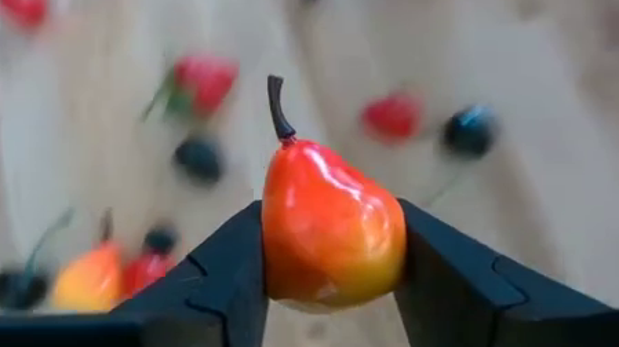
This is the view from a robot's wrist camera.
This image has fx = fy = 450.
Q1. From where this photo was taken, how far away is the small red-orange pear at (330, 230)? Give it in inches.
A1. 3.4 inches

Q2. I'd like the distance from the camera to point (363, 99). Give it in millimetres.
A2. 238 millimetres

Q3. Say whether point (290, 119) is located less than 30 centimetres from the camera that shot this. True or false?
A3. True

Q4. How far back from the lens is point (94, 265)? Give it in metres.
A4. 0.216 metres

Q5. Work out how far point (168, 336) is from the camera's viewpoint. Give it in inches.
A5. 1.6 inches

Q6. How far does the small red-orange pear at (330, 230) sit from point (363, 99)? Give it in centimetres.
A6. 16.0 centimetres

